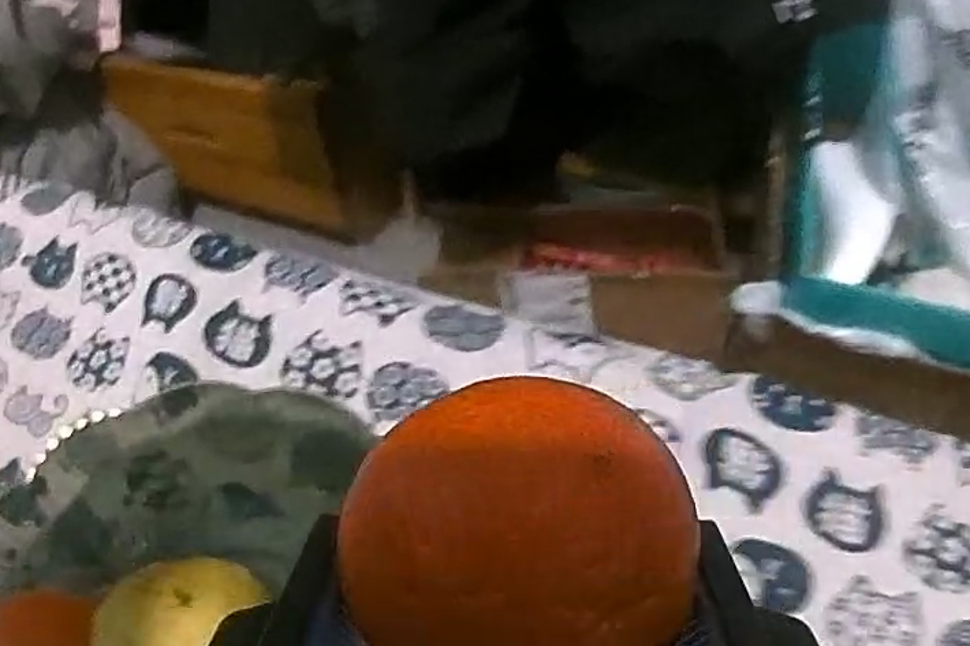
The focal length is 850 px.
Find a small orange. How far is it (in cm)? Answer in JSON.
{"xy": [521, 530], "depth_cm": 9.1}
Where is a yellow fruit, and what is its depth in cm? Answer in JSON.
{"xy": [156, 622], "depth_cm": 26.7}
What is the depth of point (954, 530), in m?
0.317
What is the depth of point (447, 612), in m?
0.091
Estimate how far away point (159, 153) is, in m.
0.937
